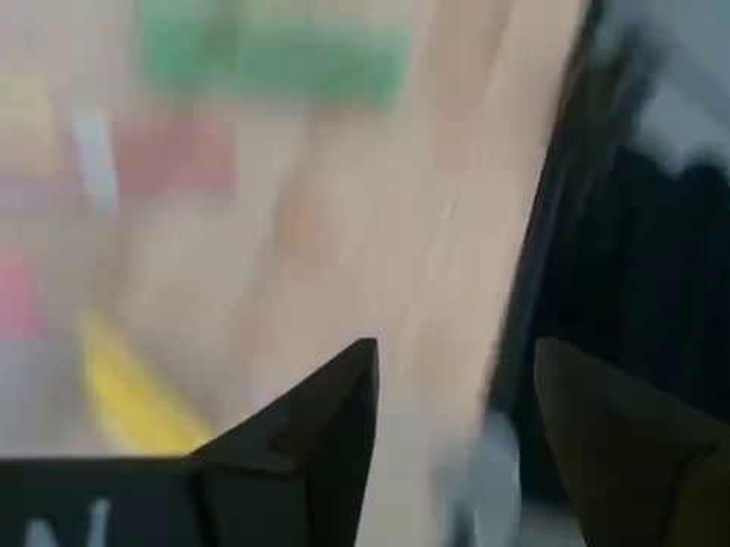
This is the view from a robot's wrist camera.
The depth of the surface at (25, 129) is 213 millimeters.
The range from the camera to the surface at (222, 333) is 236 millimeters.
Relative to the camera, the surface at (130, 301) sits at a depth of 222 millimeters.
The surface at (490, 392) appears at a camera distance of 294 millimeters.
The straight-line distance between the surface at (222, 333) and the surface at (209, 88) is 116 millimeters.
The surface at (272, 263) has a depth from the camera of 247 millimeters.
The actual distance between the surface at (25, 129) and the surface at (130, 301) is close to 79 millimeters.
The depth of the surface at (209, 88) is 242 millimeters.
